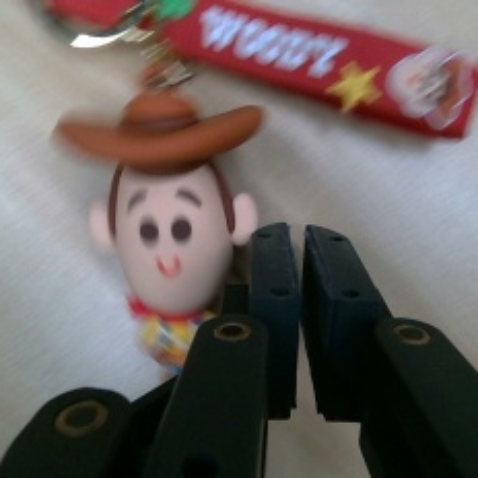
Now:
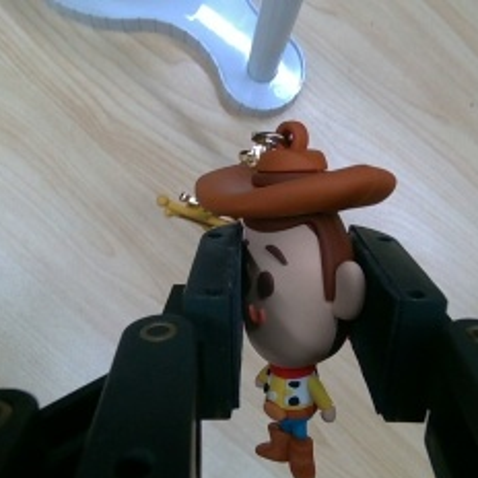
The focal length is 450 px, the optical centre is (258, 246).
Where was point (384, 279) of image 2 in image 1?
on the gripper
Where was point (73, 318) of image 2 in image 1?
out of view
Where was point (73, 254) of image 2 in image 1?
out of view
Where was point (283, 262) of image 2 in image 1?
moved
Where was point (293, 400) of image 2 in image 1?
moved
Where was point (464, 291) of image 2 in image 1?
out of view
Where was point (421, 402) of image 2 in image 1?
on the gripper
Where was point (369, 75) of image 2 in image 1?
out of view
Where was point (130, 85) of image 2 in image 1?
out of view
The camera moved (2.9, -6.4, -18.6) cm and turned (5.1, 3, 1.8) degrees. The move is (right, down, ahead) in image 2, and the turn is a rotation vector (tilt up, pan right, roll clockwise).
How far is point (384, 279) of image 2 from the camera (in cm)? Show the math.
Match in image 1: it moves with the camera, so can't triangulate
Estimated depth ≈ 8.3 cm
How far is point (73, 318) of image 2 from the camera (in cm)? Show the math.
Match in image 1: out of view, so can't triangulate
Estimated depth ≈ 28.8 cm
